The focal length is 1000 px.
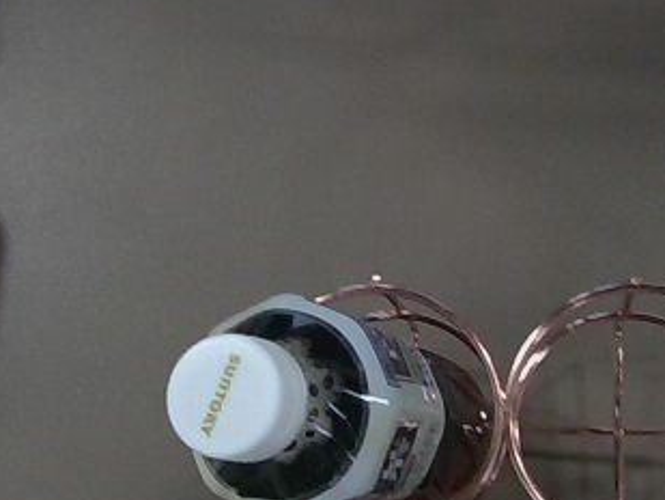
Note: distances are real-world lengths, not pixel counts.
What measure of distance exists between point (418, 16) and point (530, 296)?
0.515 feet

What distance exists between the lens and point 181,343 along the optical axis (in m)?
0.49

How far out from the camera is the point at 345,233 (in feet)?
1.61

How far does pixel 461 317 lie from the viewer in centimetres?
47.1

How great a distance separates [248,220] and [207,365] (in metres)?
0.23

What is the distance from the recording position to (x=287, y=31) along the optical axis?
525 mm

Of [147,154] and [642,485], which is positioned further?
[147,154]

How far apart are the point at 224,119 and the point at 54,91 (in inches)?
3.67

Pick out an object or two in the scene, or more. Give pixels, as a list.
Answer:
- empty ring [623, 434]

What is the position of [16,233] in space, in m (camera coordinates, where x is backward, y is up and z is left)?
(-0.515, 0.008, 0.160)

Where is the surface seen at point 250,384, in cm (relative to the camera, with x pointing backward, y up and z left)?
(-27.6, -3.7, 2.3)

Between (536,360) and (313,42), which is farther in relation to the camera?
(313,42)

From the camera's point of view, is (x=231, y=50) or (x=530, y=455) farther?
(x=231, y=50)

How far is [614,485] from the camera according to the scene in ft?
1.45

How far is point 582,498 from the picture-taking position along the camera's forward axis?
441mm

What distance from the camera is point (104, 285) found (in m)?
0.50

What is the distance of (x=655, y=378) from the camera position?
451 mm

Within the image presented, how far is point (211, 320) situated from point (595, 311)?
18.3cm
